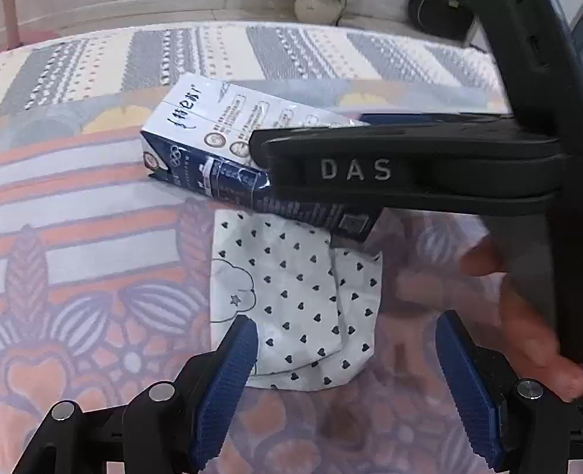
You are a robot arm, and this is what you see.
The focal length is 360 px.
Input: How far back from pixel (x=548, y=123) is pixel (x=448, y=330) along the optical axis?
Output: about 1.3 inches
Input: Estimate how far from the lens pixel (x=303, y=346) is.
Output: about 5.4 inches
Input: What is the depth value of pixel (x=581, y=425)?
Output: about 2.2 inches
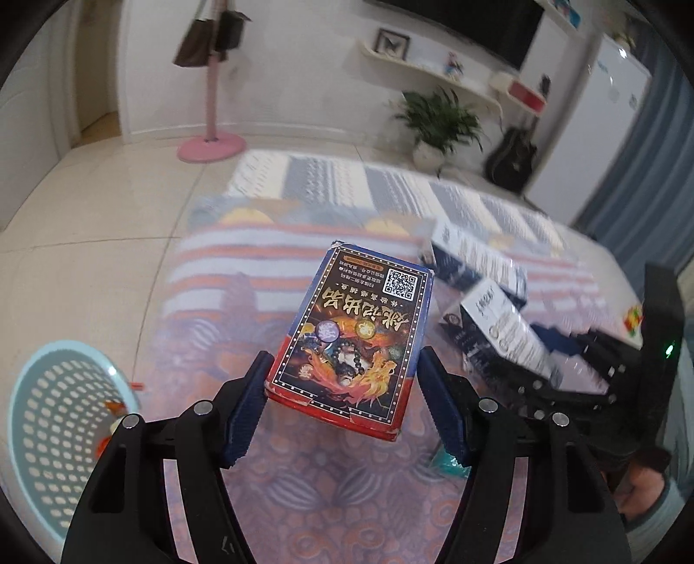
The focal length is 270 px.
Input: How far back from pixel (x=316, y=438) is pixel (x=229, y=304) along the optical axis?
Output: about 1.7 inches
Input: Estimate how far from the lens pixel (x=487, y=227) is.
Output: about 15.4 inches
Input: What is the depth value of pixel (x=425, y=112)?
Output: about 45.4 inches
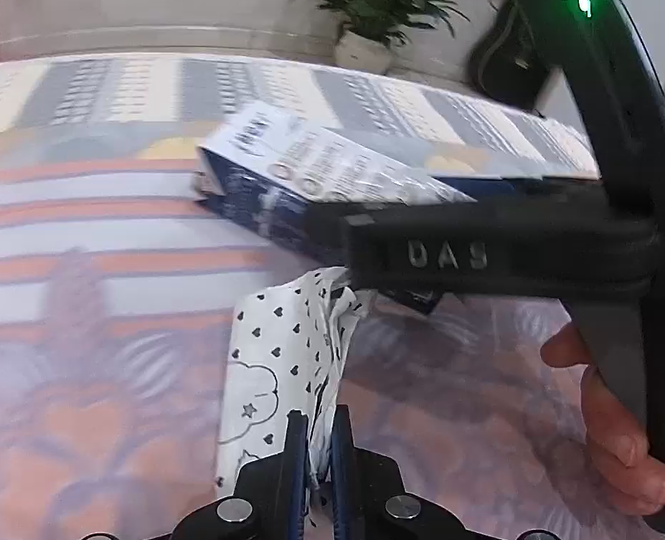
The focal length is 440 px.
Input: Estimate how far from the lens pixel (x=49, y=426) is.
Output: about 4.4 inches
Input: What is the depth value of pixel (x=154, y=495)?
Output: about 4.4 inches
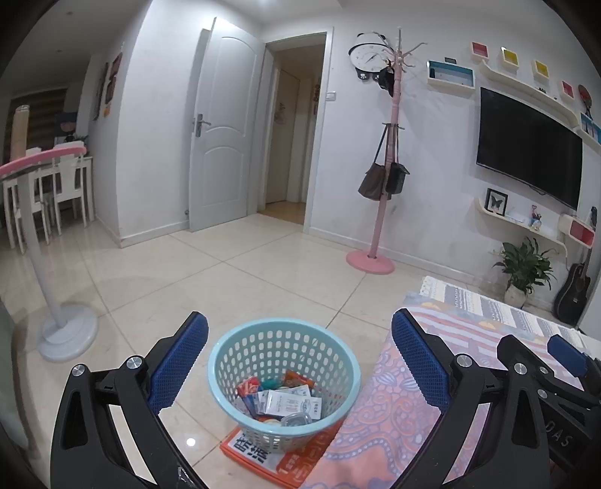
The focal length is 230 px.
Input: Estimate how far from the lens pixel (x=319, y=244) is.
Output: about 75.7 inches
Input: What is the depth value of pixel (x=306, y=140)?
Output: about 126.2 inches
